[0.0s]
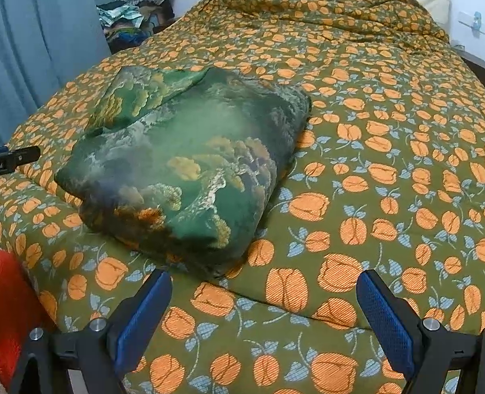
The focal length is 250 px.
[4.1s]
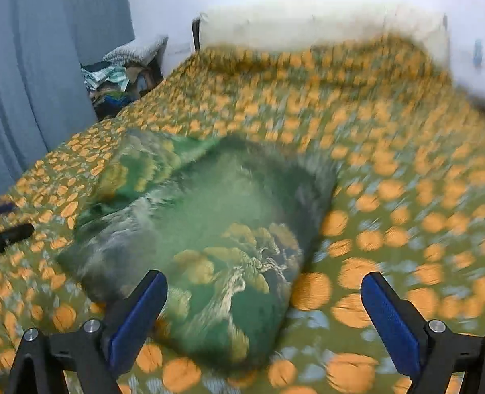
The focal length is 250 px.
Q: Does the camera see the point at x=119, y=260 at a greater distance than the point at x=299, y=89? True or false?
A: false
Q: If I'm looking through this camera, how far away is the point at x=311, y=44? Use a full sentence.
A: From the lens, the point at x=311, y=44 is about 1205 millimeters away.
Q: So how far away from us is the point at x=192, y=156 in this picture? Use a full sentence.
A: The image puts the point at x=192, y=156 at a depth of 311 millimeters.
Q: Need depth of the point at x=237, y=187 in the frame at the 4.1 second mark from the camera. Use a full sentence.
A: The camera sees the point at x=237, y=187 in the frame at the 4.1 second mark at a depth of 269 millimeters.
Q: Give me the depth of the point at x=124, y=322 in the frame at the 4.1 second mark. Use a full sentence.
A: From where the picture was taken, the point at x=124, y=322 in the frame at the 4.1 second mark is about 74 millimeters away.
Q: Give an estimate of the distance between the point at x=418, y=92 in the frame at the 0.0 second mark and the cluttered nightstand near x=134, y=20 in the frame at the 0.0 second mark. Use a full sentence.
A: distance from the point at x=418, y=92 in the frame at the 0.0 second mark to the cluttered nightstand near x=134, y=20 in the frame at the 0.0 second mark is roughly 2155 millimeters
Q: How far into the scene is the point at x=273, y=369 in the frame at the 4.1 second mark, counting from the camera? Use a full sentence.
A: The range from the camera to the point at x=273, y=369 in the frame at the 4.1 second mark is 206 millimeters.
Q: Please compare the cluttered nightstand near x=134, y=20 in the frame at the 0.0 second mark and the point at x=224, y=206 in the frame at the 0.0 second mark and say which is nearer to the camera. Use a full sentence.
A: The cluttered nightstand near x=134, y=20 in the frame at the 0.0 second mark and the point at x=224, y=206 in the frame at the 0.0 second mark differ in depth, and the closer of them is the point at x=224, y=206 in the frame at the 0.0 second mark.
